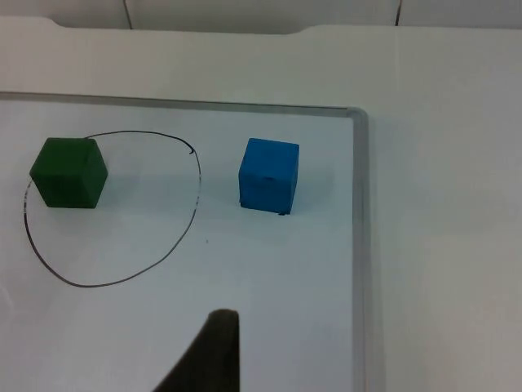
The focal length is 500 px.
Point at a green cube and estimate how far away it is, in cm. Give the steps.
Position in the image: (69, 173)
Endpoints: (29, 173), (107, 173)
Size in the image = 107 - 29 = 78 px
Real size: about 7.6 cm
Distance from the camera = focal length * real size / size in the image = 500 * 7.6 / 78 = 48.7 cm
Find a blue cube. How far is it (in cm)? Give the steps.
Position in the image: (269, 175)
Endpoints: (263, 210), (273, 140)
Size in the image = sqrt((273 - 263)^2 + (210 - 140)^2) = 71 px
Real size: about 6.7 cm
Distance from the camera = focal length * real size / size in the image = 500 * 6.7 / 71 = 47.2 cm
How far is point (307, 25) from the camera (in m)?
0.750
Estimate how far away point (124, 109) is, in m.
0.597
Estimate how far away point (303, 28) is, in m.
0.756
